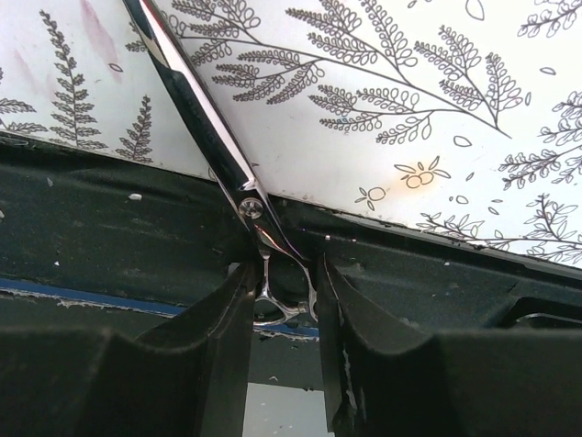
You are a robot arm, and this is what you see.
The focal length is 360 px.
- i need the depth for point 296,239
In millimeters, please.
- 139 mm
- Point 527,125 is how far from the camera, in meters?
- 0.108 m
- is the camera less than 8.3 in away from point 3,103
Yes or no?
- yes
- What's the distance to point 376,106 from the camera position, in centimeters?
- 10.3 cm
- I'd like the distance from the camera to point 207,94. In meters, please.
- 0.098 m
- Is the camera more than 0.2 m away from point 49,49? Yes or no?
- no
